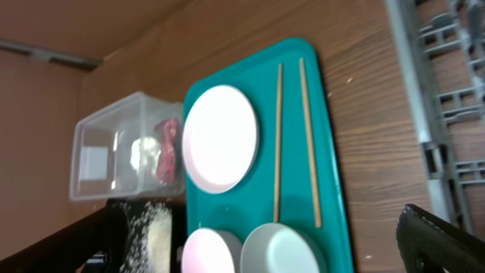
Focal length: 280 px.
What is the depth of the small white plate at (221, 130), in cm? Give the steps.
Actual size ≈ 18.4 cm
Edges: (220, 85), (220, 192)
Size in the image = 192 - 85 = 107 px
Depth = focal length · actual size / size in the image = 280 · 18.4 / 107 = 48.1 cm
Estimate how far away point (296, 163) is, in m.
0.406
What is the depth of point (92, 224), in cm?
7.6
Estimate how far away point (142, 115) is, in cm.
50.0
